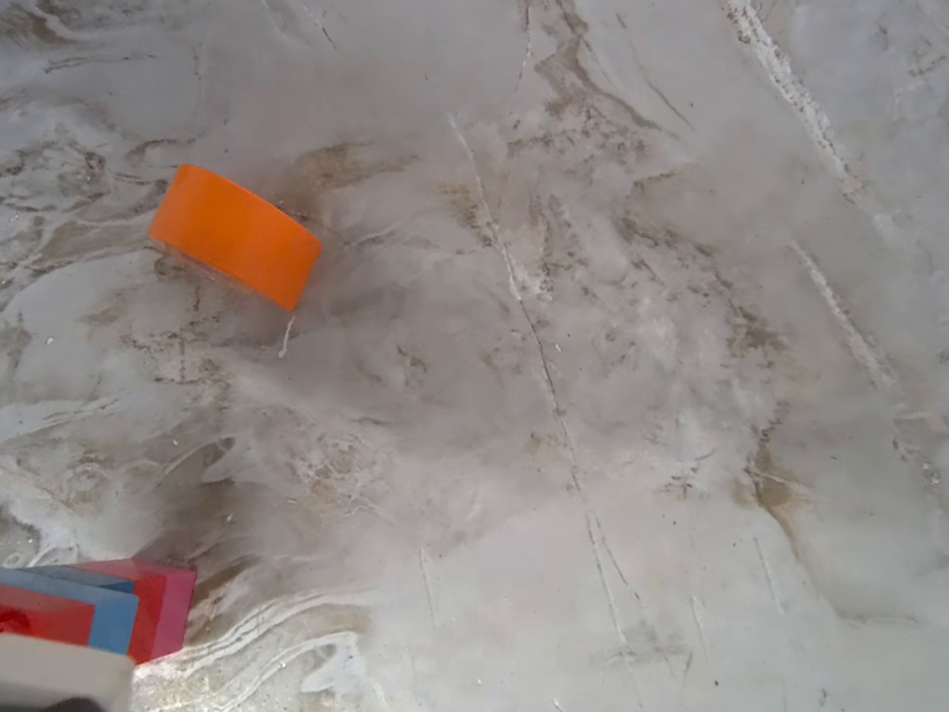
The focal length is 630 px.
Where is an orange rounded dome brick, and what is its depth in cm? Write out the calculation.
Pixel: (222, 224)
Endpoints: (219, 270), (258, 197)
Apparent span = √((258 − 219)² + (270 − 197)²) = 83 px
True span ≈ 3.1 cm
Depth = focal length × true span / apparent span = 630 × 3.1 / 83 = 23.5 cm
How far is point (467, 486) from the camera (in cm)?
26.7
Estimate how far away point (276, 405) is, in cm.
27.7
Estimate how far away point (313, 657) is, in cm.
26.4
